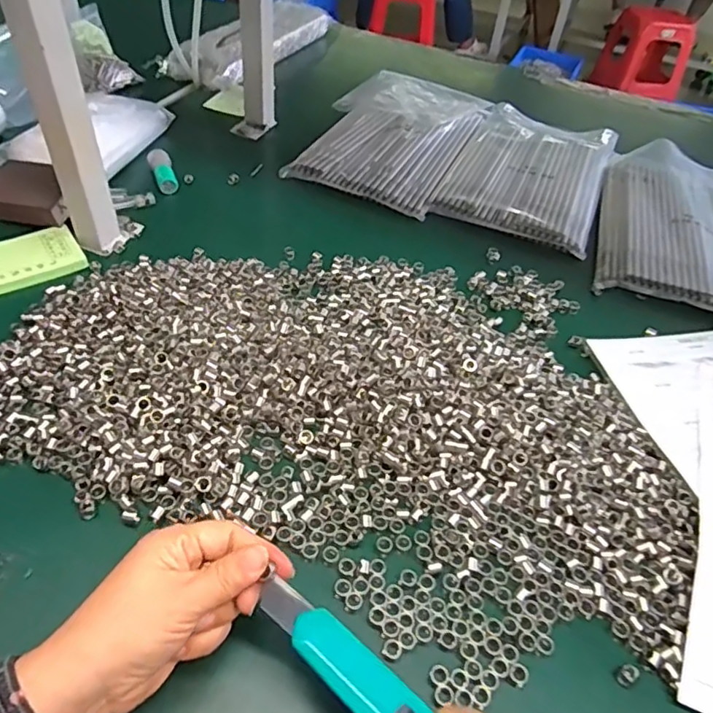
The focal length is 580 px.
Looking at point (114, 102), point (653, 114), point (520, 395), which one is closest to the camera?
point (520, 395)

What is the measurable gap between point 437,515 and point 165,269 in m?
0.333

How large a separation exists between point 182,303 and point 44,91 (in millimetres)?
201

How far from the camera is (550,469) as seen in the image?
41.4 centimetres

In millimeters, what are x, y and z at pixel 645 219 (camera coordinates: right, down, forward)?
(344, -163, 684)

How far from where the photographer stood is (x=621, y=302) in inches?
23.43

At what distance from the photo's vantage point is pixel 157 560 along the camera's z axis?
0.944ft

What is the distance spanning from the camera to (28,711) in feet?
0.797

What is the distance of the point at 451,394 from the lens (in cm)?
44.9

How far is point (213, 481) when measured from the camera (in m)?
0.388

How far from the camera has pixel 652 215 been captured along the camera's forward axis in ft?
2.262

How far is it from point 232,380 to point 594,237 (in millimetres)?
453

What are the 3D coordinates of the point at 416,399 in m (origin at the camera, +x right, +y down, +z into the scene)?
(0.046, 0.032, 0.438)

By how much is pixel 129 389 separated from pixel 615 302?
1.555 ft

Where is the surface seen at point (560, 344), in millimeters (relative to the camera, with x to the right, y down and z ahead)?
(190, -11, 536)

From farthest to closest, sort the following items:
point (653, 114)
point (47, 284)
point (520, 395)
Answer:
point (653, 114) → point (47, 284) → point (520, 395)

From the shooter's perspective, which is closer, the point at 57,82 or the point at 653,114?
the point at 57,82

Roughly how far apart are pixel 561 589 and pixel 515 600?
0.032m

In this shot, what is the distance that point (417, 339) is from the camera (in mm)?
496

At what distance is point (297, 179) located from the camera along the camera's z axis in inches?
27.77

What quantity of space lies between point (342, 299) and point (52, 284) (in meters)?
0.266

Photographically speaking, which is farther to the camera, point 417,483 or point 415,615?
point 417,483

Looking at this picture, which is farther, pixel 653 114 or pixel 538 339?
pixel 653 114
